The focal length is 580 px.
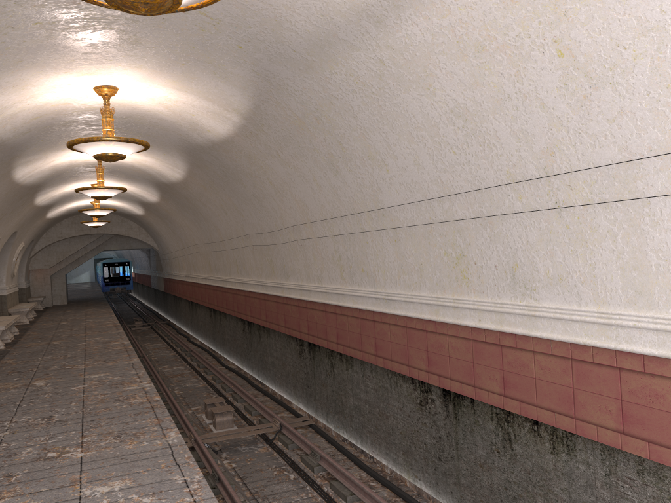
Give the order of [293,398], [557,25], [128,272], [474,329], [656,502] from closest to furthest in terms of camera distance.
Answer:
1. [557,25]
2. [656,502]
3. [474,329]
4. [293,398]
5. [128,272]

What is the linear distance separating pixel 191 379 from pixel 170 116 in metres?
7.41

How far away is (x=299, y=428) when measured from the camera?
918 centimetres

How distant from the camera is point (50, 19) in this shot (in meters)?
5.17

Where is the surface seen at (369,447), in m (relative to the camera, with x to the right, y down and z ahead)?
(0.45, 2.61, 7.75)

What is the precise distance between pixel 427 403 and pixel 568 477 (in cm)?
201

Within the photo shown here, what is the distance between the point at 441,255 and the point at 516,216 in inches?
47.2

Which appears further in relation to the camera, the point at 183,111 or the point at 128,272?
the point at 128,272

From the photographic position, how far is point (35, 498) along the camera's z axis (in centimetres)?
440

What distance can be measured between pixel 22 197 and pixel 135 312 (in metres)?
21.1

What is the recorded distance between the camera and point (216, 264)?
51.2 feet

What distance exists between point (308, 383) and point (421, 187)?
208 inches

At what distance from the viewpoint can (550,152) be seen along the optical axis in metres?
4.00

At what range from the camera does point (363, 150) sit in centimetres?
610

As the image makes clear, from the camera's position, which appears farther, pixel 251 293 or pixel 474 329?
pixel 251 293

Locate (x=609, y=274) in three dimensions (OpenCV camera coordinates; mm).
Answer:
(1822, 151, 3871)

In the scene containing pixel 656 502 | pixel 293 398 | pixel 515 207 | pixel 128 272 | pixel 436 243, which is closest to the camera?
pixel 656 502

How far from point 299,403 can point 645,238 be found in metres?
7.73

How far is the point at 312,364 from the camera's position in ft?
31.4

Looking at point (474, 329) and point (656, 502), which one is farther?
point (474, 329)

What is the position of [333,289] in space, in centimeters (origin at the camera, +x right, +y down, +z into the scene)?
(-3, 54, 826)

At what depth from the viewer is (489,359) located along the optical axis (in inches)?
202

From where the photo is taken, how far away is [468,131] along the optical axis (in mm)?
4596
